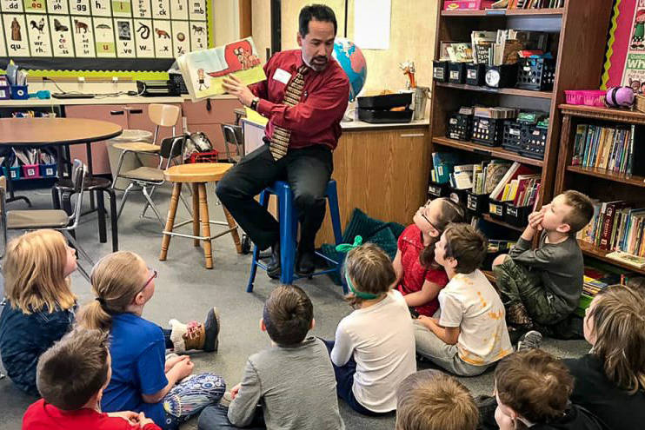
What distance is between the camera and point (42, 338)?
2.08 meters

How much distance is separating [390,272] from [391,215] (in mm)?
1734

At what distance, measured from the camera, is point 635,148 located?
109 inches

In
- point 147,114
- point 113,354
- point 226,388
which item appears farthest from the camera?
point 147,114

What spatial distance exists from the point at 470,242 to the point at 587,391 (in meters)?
0.83

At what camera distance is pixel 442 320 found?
237cm

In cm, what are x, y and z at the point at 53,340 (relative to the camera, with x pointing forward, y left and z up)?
(208, 98, -46)

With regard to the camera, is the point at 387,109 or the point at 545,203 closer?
the point at 545,203

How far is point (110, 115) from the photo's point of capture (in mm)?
5492

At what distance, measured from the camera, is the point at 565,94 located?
2.90 metres

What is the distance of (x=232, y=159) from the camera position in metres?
5.94

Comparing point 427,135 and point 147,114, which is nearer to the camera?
point 427,135

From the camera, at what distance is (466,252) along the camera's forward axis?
232 centimetres

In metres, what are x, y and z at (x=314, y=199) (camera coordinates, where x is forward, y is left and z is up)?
(2.84, 0.04, 0.08)

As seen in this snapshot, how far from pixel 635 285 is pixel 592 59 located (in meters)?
1.17

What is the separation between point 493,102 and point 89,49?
4291mm

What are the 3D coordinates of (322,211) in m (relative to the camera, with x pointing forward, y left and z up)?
(2.97, 0.00, 0.02)

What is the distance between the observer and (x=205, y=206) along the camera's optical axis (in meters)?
3.52

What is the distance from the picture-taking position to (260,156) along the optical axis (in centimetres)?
305

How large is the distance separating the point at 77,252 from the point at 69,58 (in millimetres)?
3136

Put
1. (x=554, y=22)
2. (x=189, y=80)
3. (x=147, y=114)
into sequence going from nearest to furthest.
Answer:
(x=189, y=80), (x=554, y=22), (x=147, y=114)

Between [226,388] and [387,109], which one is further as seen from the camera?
[387,109]

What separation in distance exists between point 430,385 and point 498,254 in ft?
7.40
